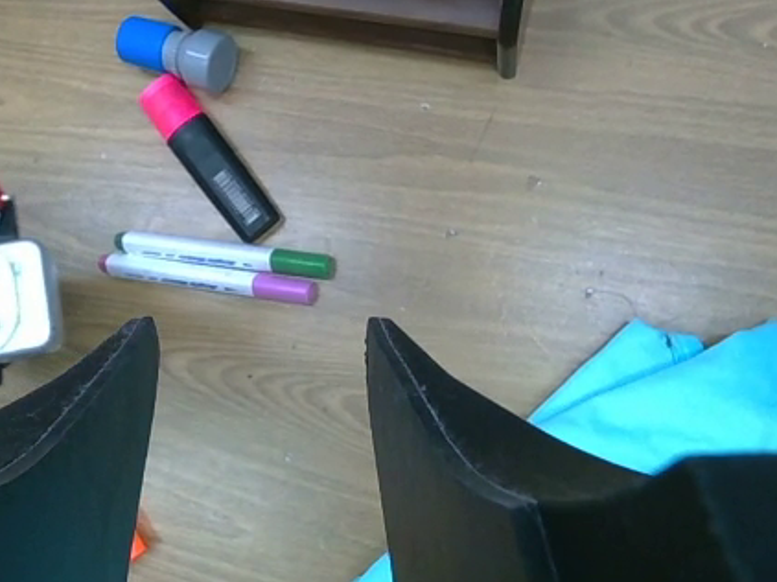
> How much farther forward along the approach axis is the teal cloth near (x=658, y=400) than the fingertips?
Approximately 6.2 cm.
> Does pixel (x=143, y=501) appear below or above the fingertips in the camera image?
In the camera image, pixel (x=143, y=501) is below the fingertips.
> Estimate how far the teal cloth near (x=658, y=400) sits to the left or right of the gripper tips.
Best guess: 16.3 cm right.
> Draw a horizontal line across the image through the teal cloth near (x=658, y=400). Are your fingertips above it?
Yes.
